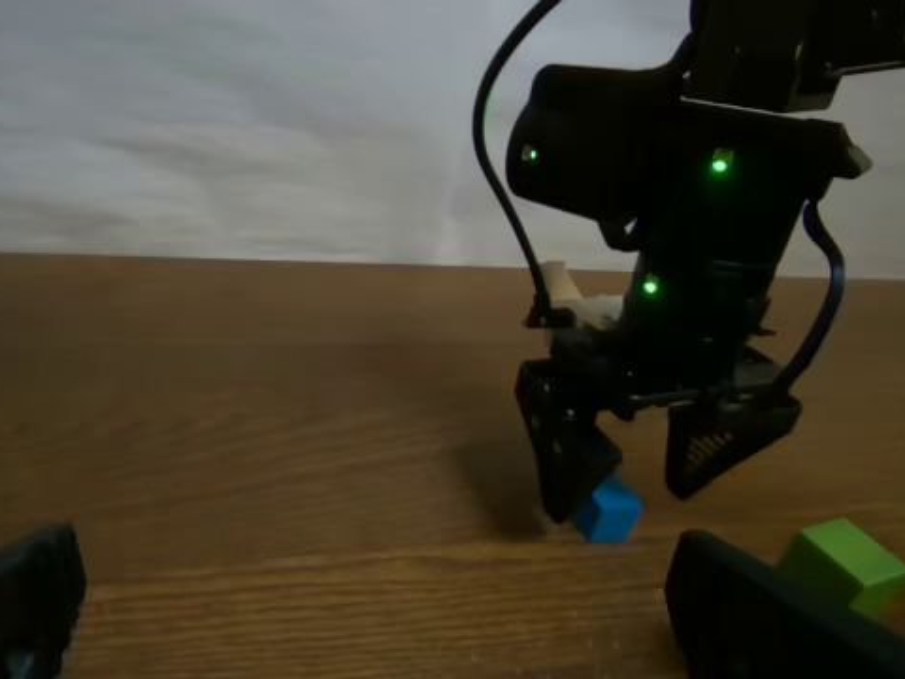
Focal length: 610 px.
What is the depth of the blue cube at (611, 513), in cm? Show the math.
Physical span ≈ 3.9 cm
Opposite edges: (585, 540), (633, 492)
Apparent span = √((633 − 585)² + (540 − 492)²) = 68 px
Depth = focal length × physical span / apparent span = 610 × 3.9 / 68 = 35.0 cm
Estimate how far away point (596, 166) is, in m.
0.274
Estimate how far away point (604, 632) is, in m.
0.298
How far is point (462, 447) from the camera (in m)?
0.411
